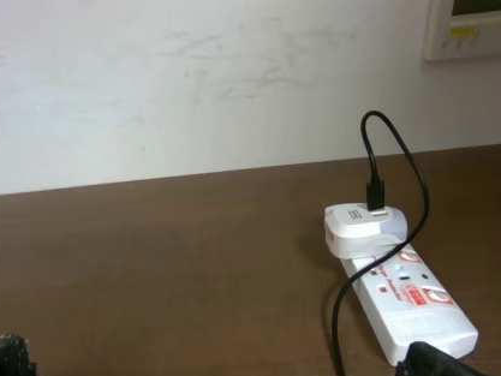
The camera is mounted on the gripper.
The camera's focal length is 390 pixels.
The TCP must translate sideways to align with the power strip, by 145 mm to the right.
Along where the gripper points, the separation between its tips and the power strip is 165 mm.
